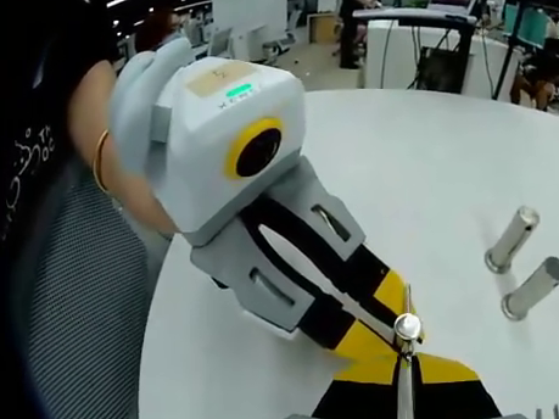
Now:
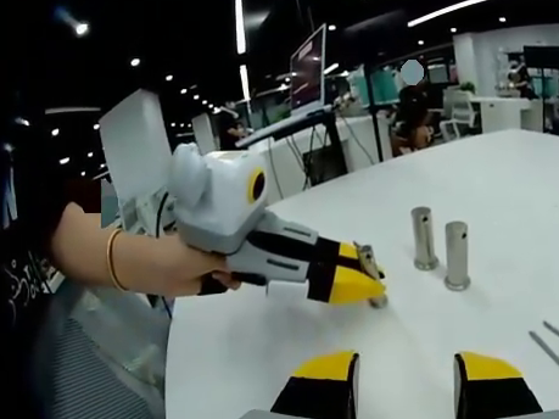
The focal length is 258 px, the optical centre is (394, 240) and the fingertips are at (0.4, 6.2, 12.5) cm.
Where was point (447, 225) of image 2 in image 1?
[549, 259]
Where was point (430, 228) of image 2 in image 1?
[527, 236]
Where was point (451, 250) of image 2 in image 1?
[533, 280]
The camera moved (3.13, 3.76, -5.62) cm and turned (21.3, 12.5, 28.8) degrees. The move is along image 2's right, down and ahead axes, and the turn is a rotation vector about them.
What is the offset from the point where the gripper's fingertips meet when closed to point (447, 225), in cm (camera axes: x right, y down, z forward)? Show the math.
In image 1: (549, 259)
Lens distortion: too large to triangulate
Depth: about 21.6 cm
Right of the camera = (x - centre x) * depth / focal length = (447 - 394) * 21.6 / 258 = 4.4 cm
Down from the camera = (y - centre y) * depth / focal length = (225 - 240) * 21.6 / 258 = -1.3 cm
From the fingertips = (right, down, depth) - fingertips = (4.4, -1.3, 21.6) - (0.4, 6.2, 12.5) = (4.0, -7.5, 9.1) cm
Between the fingers? no
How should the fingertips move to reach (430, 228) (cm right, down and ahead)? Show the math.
In image 1: (527, 236)
Lens distortion: too large to triangulate
Depth: about 25.2 cm
Right of the camera = (x - centre x) * depth / focal length = (430 - 394) * 25.2 / 258 = 3.5 cm
Down from the camera = (y - centre y) * depth / focal length = (228 - 240) * 25.2 / 258 = -1.2 cm
From the fingertips = (right, down, depth) - fingertips = (3.5, -1.2, 25.2) - (0.4, 6.2, 12.5) = (3.1, -7.4, 12.7) cm
Between the fingers? no
